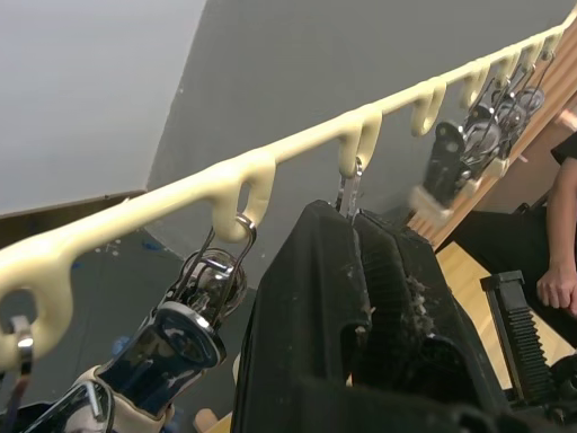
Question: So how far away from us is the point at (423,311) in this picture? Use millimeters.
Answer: 68 mm

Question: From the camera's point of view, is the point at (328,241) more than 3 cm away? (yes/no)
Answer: yes

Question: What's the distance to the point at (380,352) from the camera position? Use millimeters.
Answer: 70 mm

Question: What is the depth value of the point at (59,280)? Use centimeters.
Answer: 7.3 cm

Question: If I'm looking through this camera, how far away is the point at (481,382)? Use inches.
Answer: 2.5 in

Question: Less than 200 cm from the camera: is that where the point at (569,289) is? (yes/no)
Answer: yes

